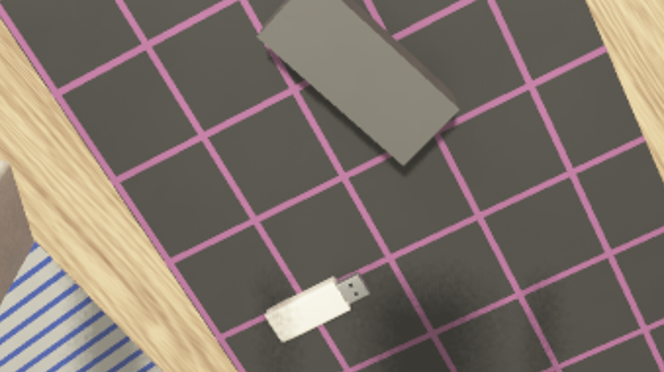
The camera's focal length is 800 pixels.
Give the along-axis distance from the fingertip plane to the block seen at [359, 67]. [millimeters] 200 mm.
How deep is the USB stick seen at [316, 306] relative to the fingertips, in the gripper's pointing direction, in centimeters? 18.7 cm in the pointing direction.
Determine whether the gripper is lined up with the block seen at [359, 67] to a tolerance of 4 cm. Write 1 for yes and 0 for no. 0
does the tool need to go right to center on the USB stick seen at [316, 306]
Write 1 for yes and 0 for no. 0
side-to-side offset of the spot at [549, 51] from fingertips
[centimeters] Close to 7.8 cm right.
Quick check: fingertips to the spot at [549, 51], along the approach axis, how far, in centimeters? Around 23.0 cm forward.
